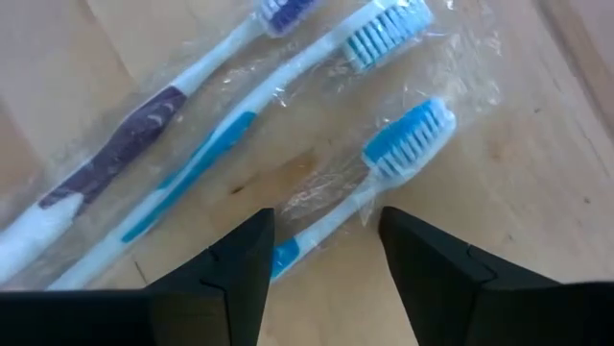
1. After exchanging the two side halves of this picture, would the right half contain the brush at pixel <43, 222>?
yes
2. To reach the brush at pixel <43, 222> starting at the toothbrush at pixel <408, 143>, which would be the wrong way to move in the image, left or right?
right
